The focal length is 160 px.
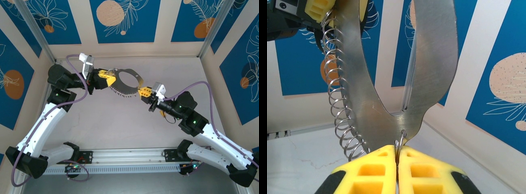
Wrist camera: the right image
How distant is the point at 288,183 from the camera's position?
17.57 inches

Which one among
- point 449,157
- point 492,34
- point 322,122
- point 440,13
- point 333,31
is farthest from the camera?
point 322,122

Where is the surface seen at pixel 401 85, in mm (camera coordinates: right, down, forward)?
(33, -70, 970)

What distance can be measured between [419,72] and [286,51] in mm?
672

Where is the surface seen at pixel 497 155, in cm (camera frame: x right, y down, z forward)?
(39.2, 22.6, 60.8)

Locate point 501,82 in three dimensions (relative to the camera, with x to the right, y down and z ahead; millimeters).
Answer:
(385, -51, 571)

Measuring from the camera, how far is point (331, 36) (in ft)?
0.495

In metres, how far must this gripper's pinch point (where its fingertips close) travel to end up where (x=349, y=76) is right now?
0.078

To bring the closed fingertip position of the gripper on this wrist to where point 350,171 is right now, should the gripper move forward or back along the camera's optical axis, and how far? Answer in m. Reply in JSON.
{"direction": "back", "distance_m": 0.030}

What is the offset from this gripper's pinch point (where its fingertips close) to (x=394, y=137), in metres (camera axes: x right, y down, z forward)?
(-0.002, -0.006, 0.013)

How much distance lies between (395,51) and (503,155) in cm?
66.4

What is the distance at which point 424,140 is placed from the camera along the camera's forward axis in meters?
0.730

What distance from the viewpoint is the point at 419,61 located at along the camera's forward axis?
0.248 feet

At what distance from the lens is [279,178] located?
456 millimetres

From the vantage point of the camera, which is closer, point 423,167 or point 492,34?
point 423,167

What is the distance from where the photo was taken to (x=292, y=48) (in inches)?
23.19

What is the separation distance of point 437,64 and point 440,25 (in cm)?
1.6

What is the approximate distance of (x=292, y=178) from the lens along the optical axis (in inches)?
18.20

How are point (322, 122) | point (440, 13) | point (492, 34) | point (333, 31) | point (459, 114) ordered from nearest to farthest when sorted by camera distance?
point (440, 13)
point (333, 31)
point (492, 34)
point (459, 114)
point (322, 122)

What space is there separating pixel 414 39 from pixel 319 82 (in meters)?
0.539

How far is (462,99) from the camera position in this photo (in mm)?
712

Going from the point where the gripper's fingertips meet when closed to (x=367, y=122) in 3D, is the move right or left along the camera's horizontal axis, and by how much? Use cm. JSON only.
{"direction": "left", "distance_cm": 2.5}

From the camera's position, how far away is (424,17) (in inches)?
2.77

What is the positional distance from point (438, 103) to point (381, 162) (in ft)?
2.603

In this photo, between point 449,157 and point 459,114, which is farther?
point 459,114

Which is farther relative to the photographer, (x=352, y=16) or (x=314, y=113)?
(x=314, y=113)

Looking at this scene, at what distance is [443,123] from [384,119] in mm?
759
